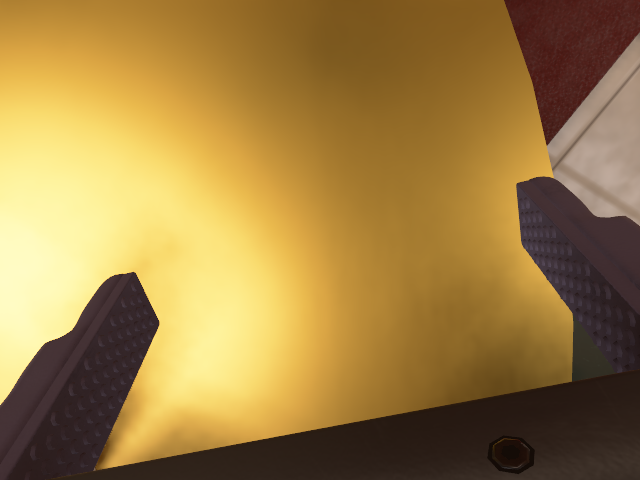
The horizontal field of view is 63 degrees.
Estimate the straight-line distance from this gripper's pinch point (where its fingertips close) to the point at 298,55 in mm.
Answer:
121

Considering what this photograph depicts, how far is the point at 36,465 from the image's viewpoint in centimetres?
9.9

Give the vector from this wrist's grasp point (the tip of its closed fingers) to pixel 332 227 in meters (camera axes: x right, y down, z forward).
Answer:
(0.005, -0.012, 0.122)

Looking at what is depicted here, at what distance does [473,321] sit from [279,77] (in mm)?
175

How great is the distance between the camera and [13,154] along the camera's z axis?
25.6 centimetres

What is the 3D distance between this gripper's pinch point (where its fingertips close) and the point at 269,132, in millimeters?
117

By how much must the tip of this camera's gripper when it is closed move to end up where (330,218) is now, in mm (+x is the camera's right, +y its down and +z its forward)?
(4, -16, 120)

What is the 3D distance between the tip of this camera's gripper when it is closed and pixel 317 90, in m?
0.117

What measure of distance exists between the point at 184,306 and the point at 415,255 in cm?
13.3

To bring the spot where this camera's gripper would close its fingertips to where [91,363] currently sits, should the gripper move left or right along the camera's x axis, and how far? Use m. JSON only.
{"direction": "left", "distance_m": 0.055}

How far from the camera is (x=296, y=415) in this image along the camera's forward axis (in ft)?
1.106

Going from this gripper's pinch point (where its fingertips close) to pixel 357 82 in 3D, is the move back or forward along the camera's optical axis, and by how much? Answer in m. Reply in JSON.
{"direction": "forward", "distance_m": 0.088}

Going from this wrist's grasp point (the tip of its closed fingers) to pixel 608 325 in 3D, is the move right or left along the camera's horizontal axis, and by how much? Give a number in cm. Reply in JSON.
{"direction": "right", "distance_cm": 5.4}

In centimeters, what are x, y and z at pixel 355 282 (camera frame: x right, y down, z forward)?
(2.0, 2.4, 29.1)

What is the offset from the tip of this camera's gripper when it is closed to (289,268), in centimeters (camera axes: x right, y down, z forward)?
(-1.8, 1.1, 13.4)

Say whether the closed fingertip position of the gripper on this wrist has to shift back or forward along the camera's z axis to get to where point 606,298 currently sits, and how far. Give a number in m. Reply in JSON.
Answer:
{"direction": "back", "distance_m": 0.056}

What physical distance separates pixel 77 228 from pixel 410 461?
0.259 m

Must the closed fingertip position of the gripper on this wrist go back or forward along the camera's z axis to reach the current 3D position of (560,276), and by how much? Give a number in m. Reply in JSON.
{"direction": "back", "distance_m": 0.033}

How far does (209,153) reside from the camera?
25.6 centimetres

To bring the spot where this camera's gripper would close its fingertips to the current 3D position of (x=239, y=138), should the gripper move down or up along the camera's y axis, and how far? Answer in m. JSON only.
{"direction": "up", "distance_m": 0.054}
